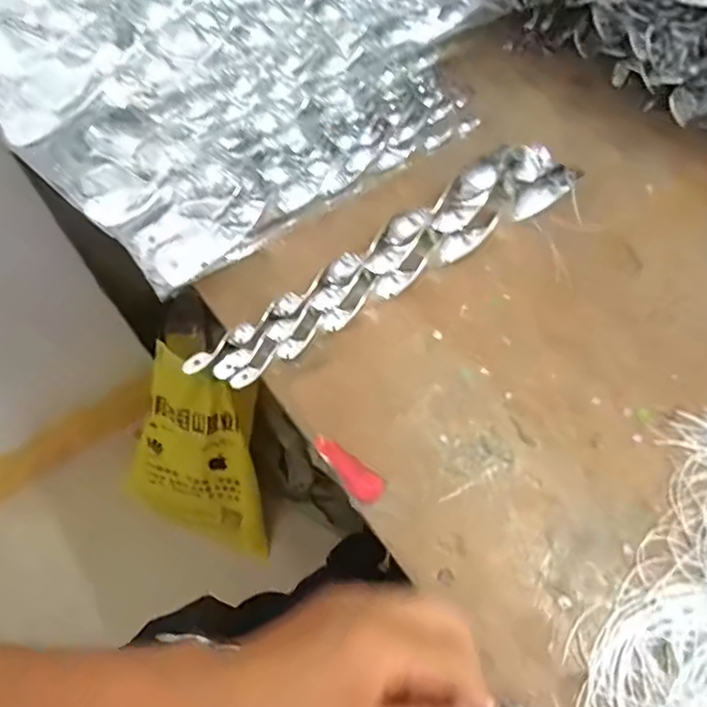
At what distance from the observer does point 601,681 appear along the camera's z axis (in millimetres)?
288

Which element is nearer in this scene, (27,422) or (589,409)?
(589,409)

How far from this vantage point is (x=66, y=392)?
1.002 m

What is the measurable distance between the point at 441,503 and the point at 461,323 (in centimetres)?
12.1

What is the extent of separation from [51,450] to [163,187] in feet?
2.825

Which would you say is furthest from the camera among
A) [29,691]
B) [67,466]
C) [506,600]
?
[67,466]

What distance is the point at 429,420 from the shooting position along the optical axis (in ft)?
1.165

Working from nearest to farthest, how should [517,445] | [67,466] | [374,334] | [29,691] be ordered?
1. [29,691]
2. [517,445]
3. [374,334]
4. [67,466]

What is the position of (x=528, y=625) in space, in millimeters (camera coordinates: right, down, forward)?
(89, 139, 300)

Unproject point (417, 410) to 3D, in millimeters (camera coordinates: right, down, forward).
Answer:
(39, 35, 358)

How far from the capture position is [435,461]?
1.122 ft

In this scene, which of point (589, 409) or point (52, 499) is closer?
point (589, 409)

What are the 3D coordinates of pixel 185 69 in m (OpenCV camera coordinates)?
(-0.093, -0.158, 0.327)

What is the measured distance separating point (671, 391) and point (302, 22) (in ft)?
1.043

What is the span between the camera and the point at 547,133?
18.58 inches

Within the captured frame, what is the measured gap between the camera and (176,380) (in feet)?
2.761

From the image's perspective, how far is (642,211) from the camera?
1.434 feet

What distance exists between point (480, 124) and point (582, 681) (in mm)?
388

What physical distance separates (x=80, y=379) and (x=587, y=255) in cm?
87.1

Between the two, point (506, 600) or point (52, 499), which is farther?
point (52, 499)

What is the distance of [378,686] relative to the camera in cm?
23.6

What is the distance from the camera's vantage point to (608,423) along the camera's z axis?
0.354 m

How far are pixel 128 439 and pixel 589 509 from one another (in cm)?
99.1
